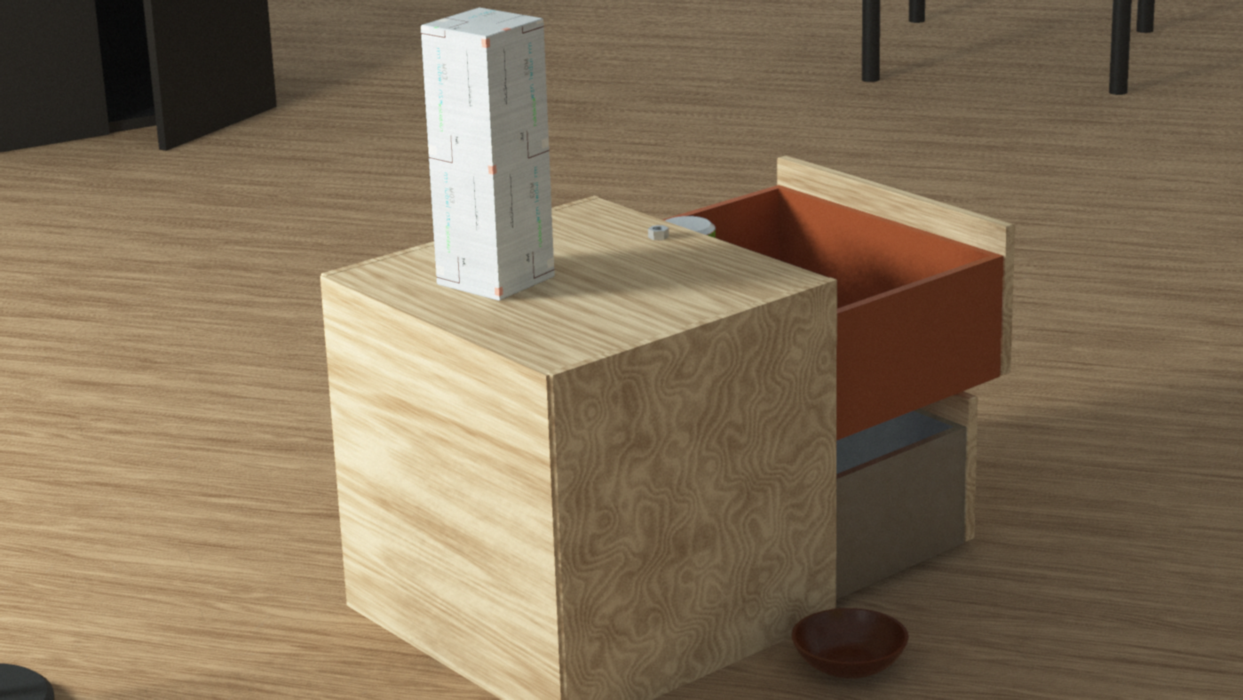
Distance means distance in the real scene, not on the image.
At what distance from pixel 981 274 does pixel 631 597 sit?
0.457 metres

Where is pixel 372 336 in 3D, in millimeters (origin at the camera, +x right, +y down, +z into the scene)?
(-209, -12, 2037)

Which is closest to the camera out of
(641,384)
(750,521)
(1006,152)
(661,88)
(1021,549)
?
(641,384)

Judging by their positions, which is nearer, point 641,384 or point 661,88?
point 641,384

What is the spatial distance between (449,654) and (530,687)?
11.5 cm

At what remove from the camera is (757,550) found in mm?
2056

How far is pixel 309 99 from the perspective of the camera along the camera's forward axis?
3778 mm

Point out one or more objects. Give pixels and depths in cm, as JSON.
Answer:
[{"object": "bowl", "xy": [850, 641], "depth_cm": 208.9}]

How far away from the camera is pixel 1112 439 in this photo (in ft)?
8.147

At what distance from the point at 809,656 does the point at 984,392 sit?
0.663 meters

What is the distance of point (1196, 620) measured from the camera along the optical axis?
6.952 ft

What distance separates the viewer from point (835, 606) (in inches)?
84.28

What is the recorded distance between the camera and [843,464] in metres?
2.349

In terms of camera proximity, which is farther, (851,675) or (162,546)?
(162,546)

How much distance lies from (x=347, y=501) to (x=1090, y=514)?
712 millimetres

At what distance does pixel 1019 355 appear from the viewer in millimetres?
2702

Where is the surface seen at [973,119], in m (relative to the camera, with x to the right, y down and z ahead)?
(0.516, -0.338, 3.563)

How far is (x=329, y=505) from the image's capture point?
7.848ft
